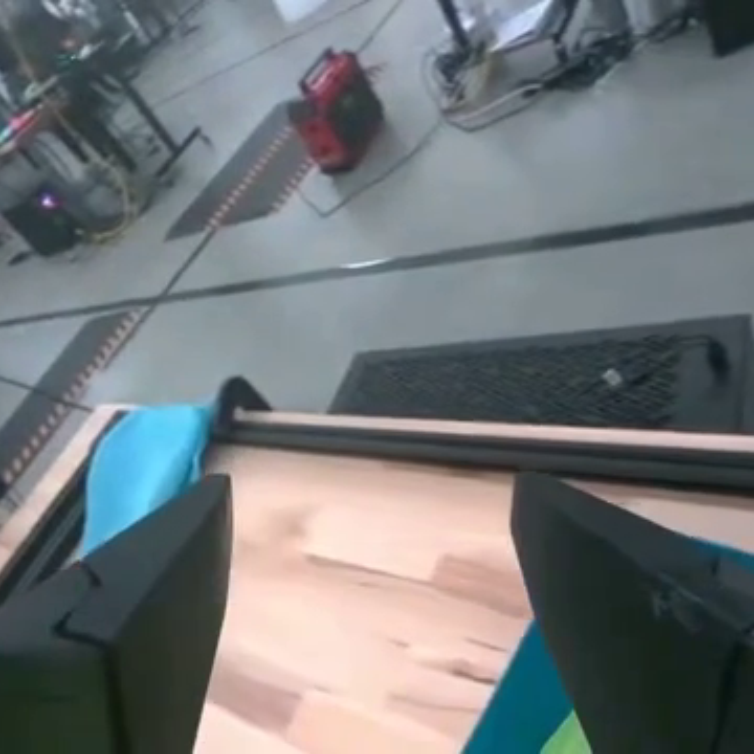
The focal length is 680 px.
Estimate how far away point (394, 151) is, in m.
3.100
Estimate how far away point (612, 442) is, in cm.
45.8
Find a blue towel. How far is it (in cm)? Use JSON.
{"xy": [145, 470], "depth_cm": 72.1}
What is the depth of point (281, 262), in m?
2.926
